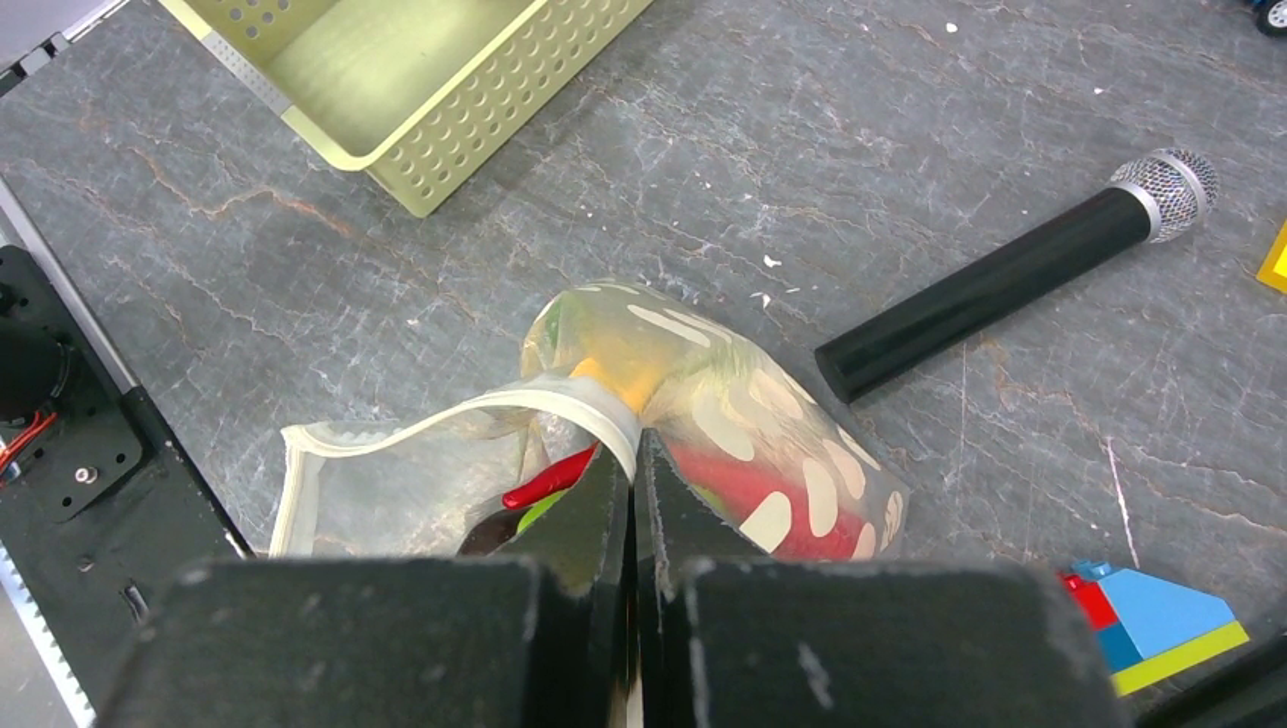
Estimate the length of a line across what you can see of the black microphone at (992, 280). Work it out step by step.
Physical size ≈ 22.8 cm
Edges: (821, 368), (1212, 169)
Apparent size = √((1212 − 821)² + (368 − 169)²) = 439 px
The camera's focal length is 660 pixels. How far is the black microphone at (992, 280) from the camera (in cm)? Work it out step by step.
Distance = focal length × physical size / apparent size = 660 × 22.8 / 439 = 34.3 cm
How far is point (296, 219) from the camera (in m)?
0.442
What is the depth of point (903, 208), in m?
0.400
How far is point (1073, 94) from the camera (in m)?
0.406
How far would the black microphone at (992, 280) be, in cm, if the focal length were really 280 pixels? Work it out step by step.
Distance = focal length × physical size / apparent size = 280 × 22.8 / 439 = 14.5 cm
